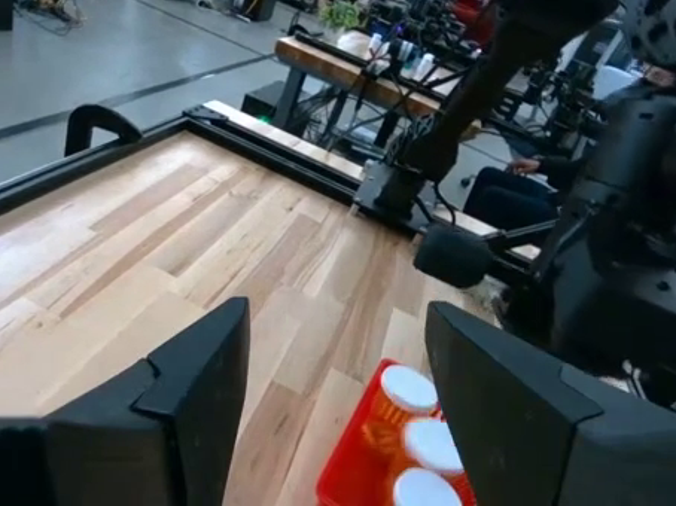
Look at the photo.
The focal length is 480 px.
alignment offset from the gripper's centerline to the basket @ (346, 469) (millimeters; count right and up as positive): (+20, -200)
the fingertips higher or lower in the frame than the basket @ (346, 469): higher
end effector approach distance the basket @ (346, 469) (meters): 0.156
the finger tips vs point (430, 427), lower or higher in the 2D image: higher
